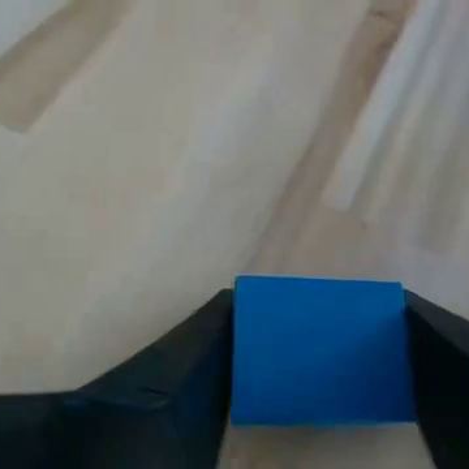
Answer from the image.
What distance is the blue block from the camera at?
8.9 centimeters
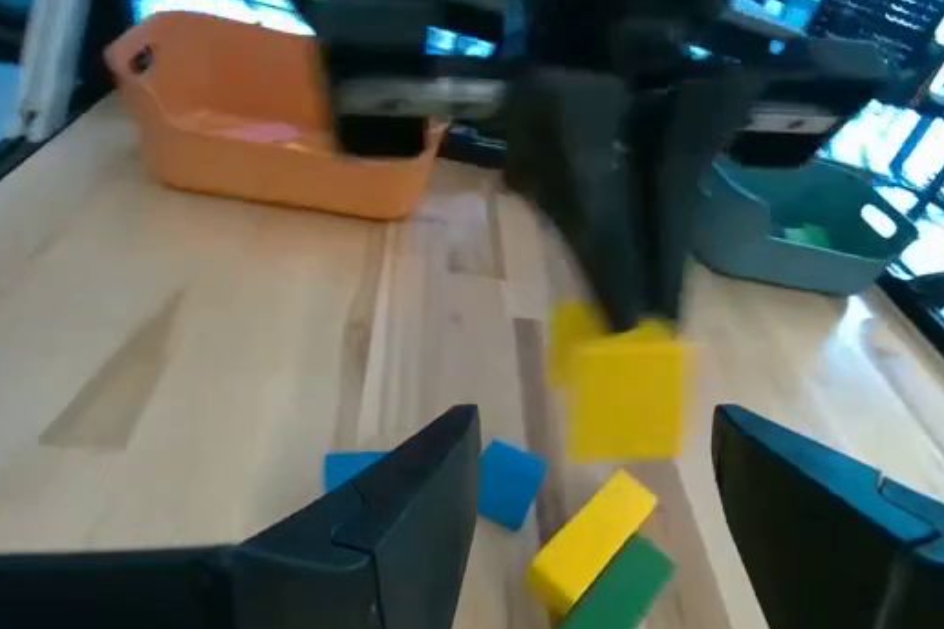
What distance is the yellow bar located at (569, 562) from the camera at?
25.4 centimeters
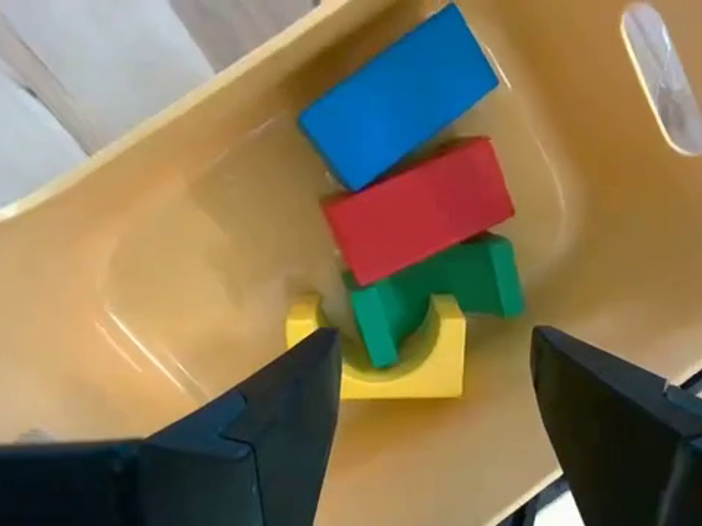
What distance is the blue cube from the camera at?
13.4 centimeters
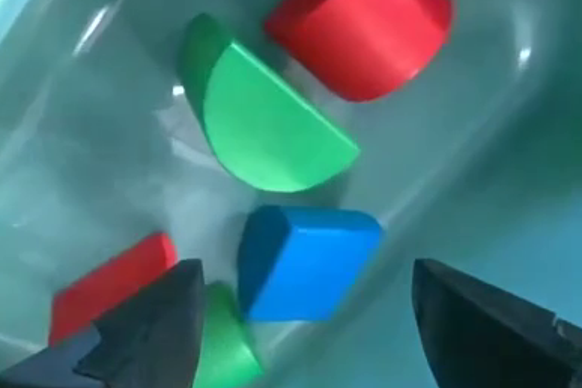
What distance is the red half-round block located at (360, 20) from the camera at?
10.5 centimeters
